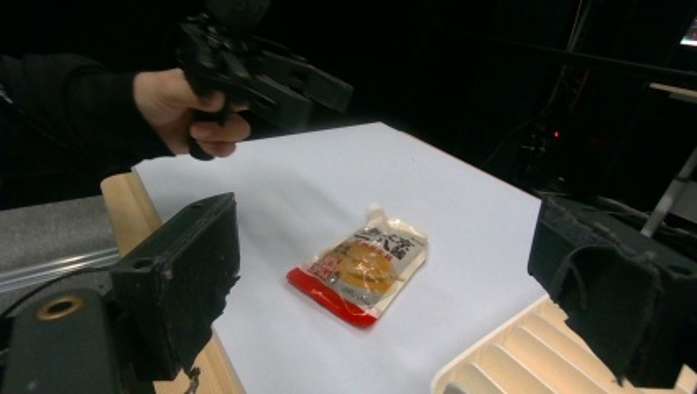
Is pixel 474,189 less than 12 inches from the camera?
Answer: no
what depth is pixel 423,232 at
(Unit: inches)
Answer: roughly 17.6 inches
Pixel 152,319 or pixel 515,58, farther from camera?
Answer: pixel 515,58
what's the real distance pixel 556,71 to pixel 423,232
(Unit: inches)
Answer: roughly 71.5 inches
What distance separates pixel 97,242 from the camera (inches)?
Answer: roughly 50.5 inches
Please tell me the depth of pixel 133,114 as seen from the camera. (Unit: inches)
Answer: roughly 12.1 inches
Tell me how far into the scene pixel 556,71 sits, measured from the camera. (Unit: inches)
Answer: roughly 71.6 inches
